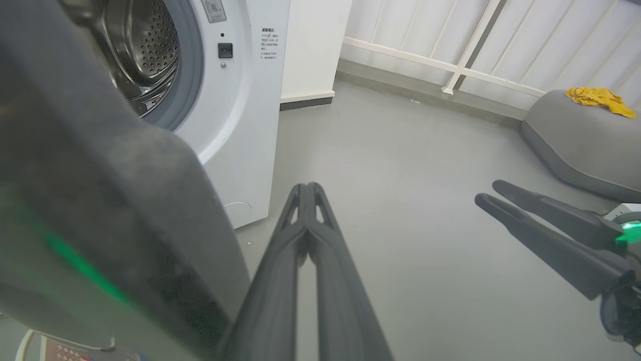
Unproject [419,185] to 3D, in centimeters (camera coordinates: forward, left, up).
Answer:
(98.3, -40.6, -4.7)

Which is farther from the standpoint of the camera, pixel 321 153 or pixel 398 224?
pixel 321 153

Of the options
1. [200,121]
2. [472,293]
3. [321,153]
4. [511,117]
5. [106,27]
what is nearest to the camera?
[200,121]

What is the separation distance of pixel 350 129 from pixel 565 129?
112.6 centimetres

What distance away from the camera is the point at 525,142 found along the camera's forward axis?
1.460 metres

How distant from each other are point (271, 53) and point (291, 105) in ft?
2.772

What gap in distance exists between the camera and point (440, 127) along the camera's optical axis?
1.391 m

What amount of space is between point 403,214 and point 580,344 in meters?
0.586

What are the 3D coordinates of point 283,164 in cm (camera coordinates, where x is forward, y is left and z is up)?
(91.8, 13.3, 3.3)

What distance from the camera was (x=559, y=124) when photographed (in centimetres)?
125.6

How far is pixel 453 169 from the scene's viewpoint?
1.111 meters

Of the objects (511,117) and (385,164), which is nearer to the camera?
(385,164)

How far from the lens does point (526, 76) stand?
4.519ft

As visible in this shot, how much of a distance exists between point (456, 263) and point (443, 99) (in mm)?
1173

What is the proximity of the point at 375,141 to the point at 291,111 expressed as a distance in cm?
43.6

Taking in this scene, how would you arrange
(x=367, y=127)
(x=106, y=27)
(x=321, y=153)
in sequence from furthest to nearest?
(x=367, y=127) > (x=321, y=153) > (x=106, y=27)

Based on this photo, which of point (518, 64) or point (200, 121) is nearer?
point (200, 121)

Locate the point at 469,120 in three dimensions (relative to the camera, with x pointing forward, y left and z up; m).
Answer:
(1.537, -0.958, 0.338)

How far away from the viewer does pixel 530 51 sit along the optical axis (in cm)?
128.7

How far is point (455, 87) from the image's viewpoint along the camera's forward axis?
158.7 centimetres

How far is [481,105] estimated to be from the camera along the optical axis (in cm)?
155.5

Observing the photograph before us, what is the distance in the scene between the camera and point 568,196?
43.86 inches

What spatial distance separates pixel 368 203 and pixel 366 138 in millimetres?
415
